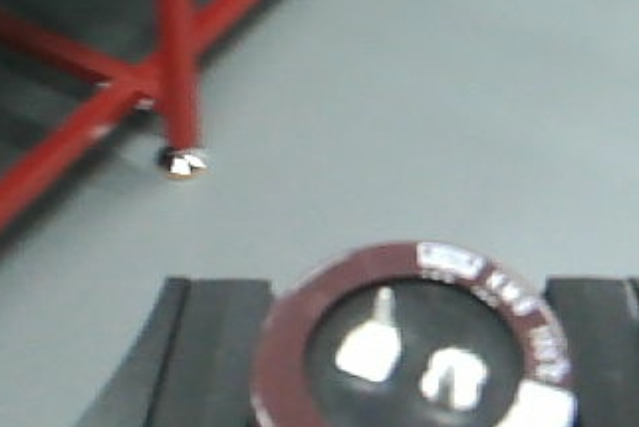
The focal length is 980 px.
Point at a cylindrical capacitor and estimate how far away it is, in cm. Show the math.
Location: (413, 402)
Edges: (255, 417), (572, 417)
Apparent size = 572 - 255 = 317 px
Physical size: about 3.3 cm
Depth = focal length * physical size / apparent size = 980 * 3.3 / 317 = 10.2 cm
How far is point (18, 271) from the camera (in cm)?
142.4
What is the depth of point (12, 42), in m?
1.75
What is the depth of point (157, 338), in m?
0.12
